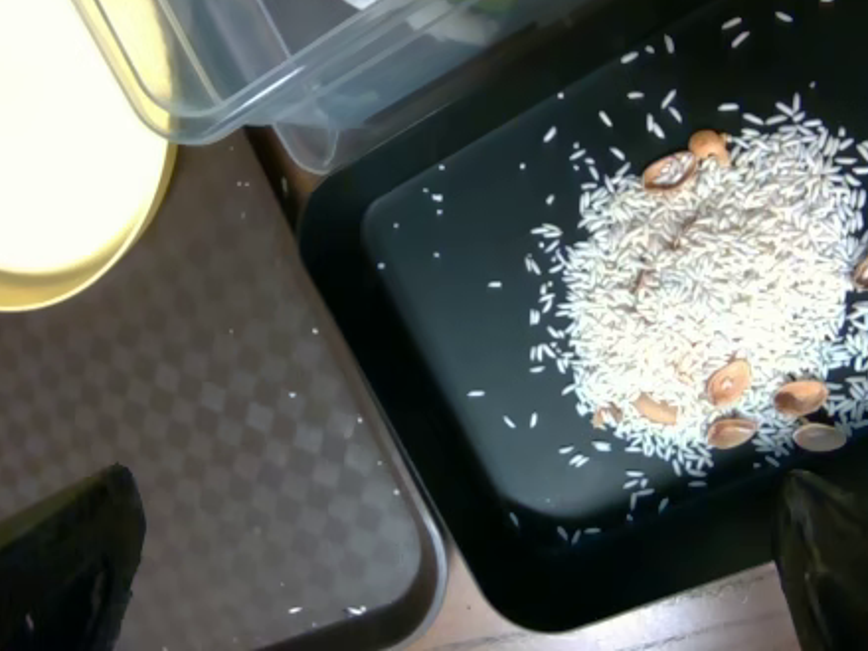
the black tray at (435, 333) approach depth from fingertips: 16.5 cm.
the black tray left-right offset from the jaws: 0.6 cm to the left.
